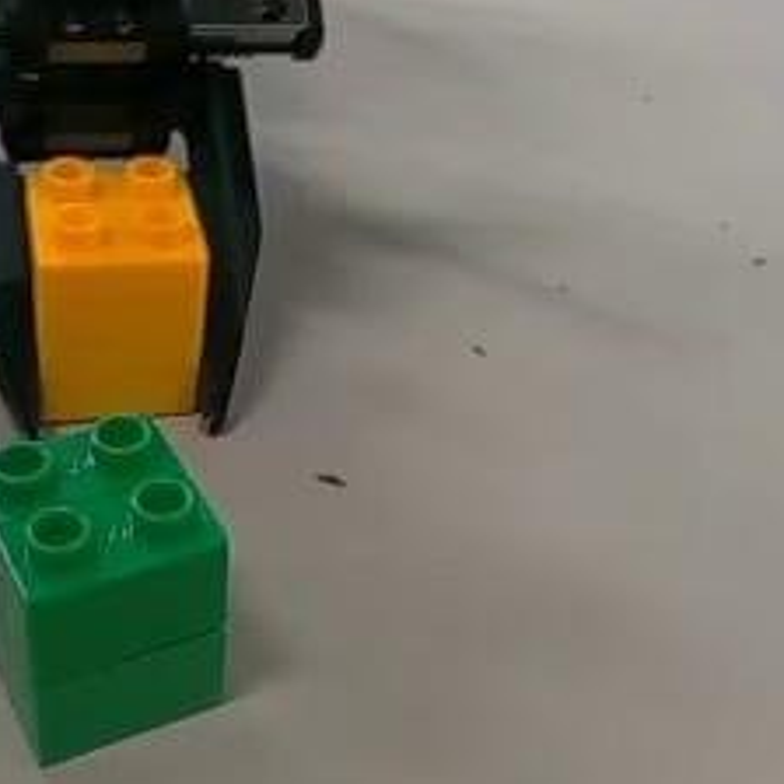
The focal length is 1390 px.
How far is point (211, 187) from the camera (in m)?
0.266
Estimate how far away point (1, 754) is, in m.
0.207
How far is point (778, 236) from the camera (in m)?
0.327
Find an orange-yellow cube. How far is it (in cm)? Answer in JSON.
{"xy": [117, 239], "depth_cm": 24.7}
